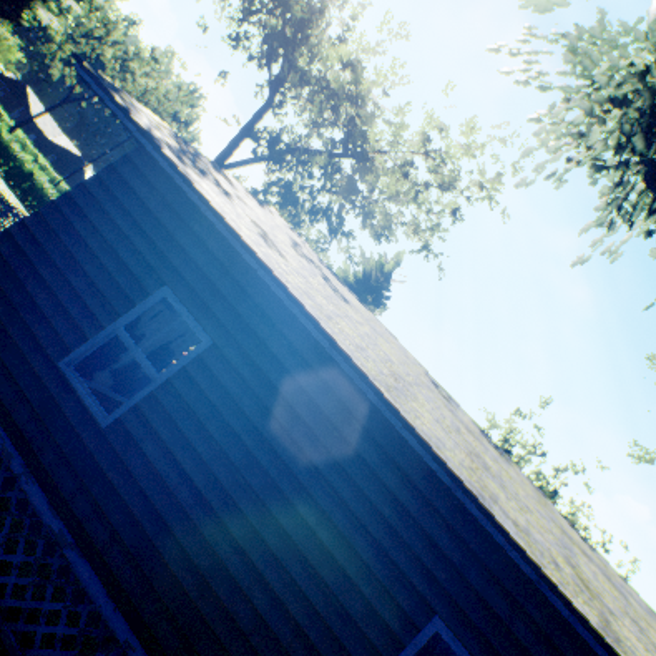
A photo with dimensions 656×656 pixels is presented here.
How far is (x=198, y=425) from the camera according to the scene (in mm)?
6479

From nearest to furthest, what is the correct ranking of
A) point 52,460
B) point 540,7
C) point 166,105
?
point 52,460 → point 540,7 → point 166,105

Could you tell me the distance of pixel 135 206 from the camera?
24.2 ft

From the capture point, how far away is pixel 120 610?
592 centimetres

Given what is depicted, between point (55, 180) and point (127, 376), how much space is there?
236 feet

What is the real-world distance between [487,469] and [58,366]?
220 inches

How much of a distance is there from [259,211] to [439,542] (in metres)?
6.39

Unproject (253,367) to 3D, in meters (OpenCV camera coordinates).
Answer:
(-0.92, 0.47, 6.68)

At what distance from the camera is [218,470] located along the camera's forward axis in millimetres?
6319

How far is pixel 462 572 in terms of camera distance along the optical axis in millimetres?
5955

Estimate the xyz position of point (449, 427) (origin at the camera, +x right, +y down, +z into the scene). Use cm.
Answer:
(165, 133, 724)

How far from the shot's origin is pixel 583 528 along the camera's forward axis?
1620 inches

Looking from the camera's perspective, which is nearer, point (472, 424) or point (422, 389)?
point (422, 389)

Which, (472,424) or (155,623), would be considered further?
(472,424)

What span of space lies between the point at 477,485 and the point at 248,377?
9.64 feet

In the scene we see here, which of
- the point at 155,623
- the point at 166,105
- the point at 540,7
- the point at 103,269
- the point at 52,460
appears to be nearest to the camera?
the point at 155,623

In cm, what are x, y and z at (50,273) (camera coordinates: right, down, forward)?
(-364, -74, 710)

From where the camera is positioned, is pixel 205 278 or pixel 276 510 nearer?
pixel 276 510

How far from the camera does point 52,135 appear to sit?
253 ft

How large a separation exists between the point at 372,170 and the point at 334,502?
19.4 meters

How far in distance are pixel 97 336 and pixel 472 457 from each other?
16.3ft

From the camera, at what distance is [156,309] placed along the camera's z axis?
11363 mm

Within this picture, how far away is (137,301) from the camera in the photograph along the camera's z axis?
6967mm
